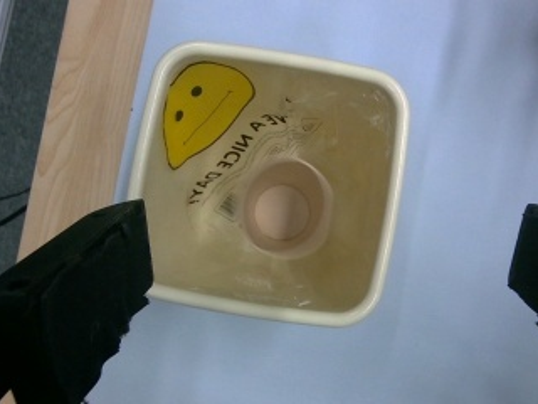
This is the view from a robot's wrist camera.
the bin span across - 16 centimetres
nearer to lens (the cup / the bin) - the bin
